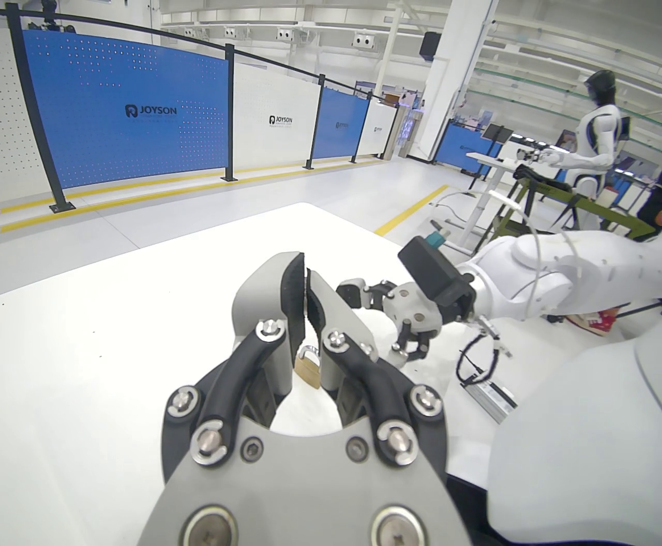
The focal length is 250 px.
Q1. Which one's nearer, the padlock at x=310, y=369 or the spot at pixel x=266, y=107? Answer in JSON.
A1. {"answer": "padlock at x=310, y=369"}

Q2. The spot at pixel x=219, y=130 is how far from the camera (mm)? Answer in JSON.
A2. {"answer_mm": 2312}

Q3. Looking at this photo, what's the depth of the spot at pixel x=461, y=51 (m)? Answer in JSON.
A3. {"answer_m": 3.930}

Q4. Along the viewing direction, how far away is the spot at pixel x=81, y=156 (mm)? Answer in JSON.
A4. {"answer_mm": 1581}

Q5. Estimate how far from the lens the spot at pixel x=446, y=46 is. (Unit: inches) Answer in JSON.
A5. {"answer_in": 158.0}

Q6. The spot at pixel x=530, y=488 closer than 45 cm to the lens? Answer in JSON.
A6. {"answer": true}

